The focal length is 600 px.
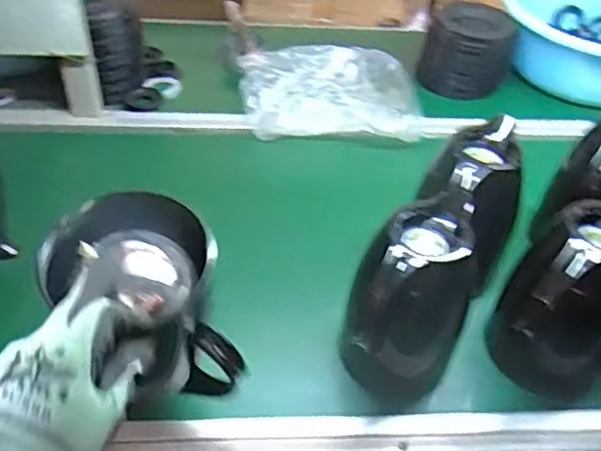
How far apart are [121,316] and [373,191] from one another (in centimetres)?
65.1

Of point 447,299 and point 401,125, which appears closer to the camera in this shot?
point 447,299

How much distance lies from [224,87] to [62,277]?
0.799 meters

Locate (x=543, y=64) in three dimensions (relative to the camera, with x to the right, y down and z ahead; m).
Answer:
(0.446, -0.294, 1.096)

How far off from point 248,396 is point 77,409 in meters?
0.738

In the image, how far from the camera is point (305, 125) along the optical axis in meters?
0.965

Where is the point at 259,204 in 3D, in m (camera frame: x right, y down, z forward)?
(-0.070, -0.035, 1.009)

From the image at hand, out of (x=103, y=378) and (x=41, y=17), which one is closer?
(x=103, y=378)

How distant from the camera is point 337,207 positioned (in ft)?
3.320

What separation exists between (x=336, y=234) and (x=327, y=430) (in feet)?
1.439

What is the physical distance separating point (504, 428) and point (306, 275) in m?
0.477

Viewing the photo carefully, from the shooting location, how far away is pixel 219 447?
61.1 cm

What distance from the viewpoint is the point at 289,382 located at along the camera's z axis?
1064mm

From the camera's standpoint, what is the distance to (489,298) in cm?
70.8

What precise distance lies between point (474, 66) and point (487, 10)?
4.06 inches

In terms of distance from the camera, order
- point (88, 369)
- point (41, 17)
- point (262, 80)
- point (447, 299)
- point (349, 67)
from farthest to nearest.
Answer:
point (349, 67), point (262, 80), point (41, 17), point (447, 299), point (88, 369)

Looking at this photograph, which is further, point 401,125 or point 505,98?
point 505,98

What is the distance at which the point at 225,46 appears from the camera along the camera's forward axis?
1144 mm

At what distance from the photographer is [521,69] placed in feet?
3.541

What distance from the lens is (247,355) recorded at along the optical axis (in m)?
1.068

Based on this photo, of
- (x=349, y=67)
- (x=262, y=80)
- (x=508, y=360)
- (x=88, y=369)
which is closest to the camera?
(x=88, y=369)

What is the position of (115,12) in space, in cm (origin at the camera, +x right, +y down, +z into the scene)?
(-29.2, -33.7, 94.4)

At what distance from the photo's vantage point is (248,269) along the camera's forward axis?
1.044m
